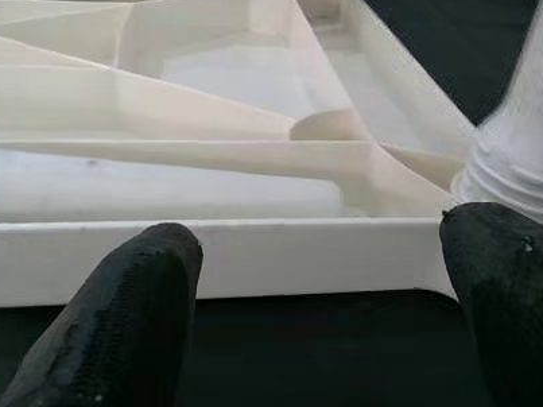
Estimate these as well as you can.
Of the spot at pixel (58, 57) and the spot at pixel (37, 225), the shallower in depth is the spot at pixel (37, 225).
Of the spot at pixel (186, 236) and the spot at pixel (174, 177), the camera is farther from the spot at pixel (174, 177).
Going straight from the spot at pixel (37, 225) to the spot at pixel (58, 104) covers 0.115 meters.
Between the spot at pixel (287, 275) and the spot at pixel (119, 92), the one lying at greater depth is the spot at pixel (119, 92).
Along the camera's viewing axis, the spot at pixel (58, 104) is 0.265 meters out.
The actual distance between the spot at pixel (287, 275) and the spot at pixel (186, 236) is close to 0.097 meters.
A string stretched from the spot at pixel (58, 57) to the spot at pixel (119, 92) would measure 0.037 meters.
